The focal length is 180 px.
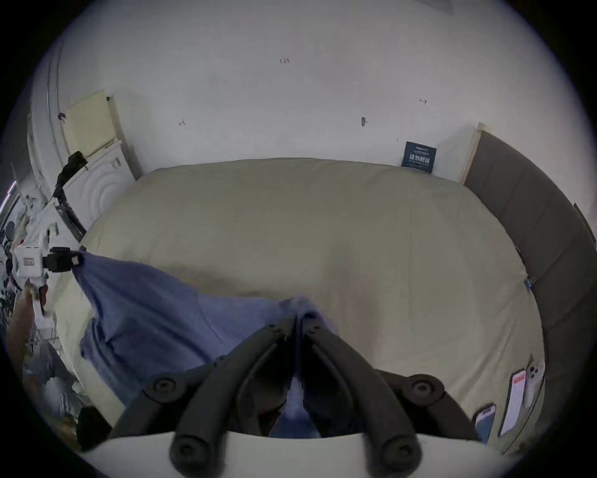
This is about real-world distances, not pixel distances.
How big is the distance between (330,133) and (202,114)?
67.9 cm

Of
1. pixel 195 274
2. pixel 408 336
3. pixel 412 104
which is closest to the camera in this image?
pixel 408 336

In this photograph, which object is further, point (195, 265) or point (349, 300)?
point (195, 265)

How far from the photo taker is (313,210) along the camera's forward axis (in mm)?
466

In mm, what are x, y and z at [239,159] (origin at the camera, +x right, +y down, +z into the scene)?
(-322, -437, 866)

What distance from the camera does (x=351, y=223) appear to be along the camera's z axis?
0.422 metres

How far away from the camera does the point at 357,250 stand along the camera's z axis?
36.3 centimetres

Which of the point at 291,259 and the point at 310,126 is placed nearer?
the point at 291,259

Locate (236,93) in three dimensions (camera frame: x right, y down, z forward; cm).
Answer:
(-29.2, -68.1, 60.8)

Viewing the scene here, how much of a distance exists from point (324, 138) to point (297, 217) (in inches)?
20.18

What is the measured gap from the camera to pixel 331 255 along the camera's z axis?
36.1 centimetres

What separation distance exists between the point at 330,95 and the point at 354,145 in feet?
0.849

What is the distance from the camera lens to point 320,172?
2.092ft

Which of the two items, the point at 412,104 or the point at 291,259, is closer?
the point at 291,259

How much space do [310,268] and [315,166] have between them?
49.5cm

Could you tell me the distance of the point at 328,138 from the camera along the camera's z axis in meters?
0.725

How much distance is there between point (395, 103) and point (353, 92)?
187 mm

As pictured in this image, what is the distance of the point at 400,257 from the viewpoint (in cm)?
34.0

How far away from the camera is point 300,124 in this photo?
2.292 feet

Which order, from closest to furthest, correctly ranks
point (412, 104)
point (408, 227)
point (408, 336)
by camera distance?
point (408, 336)
point (408, 227)
point (412, 104)

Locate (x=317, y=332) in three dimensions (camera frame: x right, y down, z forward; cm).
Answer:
(0.9, 4.7, 8.2)

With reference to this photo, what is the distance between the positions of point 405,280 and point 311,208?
0.295 m

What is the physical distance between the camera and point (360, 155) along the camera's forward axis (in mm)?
751
